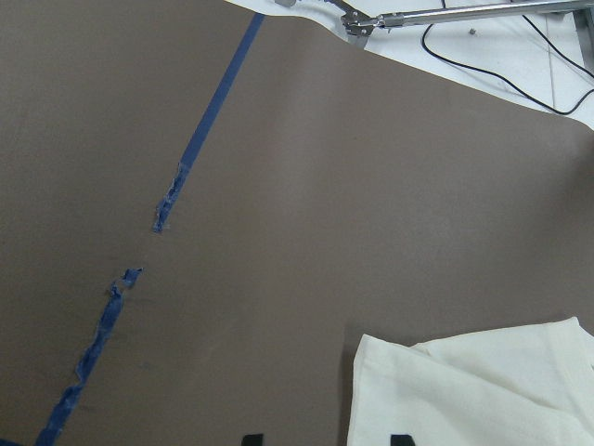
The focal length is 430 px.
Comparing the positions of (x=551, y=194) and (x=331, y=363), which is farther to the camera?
(x=551, y=194)

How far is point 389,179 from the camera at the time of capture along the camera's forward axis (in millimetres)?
359

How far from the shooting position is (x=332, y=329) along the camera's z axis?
0.288 meters

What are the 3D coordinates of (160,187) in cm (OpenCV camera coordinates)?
(-9.9, -2.8, 31.2)

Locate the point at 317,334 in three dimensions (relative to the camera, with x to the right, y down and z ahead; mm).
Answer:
(13, 72, 284)

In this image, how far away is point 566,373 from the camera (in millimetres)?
307

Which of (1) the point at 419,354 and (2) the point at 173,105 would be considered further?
(2) the point at 173,105

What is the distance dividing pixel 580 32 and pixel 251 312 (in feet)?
2.590

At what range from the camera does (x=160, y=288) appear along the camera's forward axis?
27.7 centimetres

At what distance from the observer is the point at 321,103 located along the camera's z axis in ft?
1.260

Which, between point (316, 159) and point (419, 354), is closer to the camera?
point (419, 354)

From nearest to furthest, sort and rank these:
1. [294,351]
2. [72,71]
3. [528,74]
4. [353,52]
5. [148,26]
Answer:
[294,351], [72,71], [148,26], [353,52], [528,74]

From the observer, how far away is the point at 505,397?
0.289m

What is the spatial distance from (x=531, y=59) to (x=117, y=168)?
25.32 inches

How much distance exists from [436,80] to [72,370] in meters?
0.398

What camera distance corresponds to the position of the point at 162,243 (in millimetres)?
292

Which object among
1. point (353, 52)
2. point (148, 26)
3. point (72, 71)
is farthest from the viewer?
point (353, 52)

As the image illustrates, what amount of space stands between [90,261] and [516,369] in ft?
0.972

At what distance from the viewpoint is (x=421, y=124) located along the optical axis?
0.398 m

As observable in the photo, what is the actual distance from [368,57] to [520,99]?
0.312m

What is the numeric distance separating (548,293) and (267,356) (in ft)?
0.747

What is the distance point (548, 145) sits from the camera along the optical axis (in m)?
0.420

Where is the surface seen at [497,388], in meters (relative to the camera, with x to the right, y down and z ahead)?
(0.135, 0.110, 0.291)
